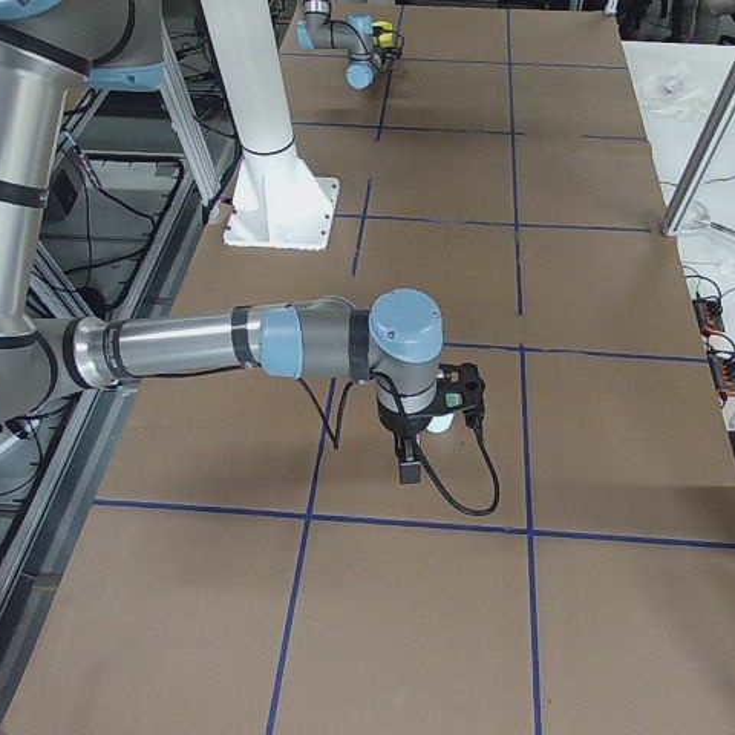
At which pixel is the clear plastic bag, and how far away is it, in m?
(669, 94), 1.962 m
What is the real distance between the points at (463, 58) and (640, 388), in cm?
138.7
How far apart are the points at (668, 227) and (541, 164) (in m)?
0.414
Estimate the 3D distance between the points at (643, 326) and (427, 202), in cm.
64.2
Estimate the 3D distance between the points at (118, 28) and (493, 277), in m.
0.927
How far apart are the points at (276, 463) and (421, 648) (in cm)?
42.3
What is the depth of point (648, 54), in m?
2.185
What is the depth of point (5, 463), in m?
1.866
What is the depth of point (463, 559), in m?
0.983
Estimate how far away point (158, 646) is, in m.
0.904
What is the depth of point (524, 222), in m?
1.471
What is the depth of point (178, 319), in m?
0.729
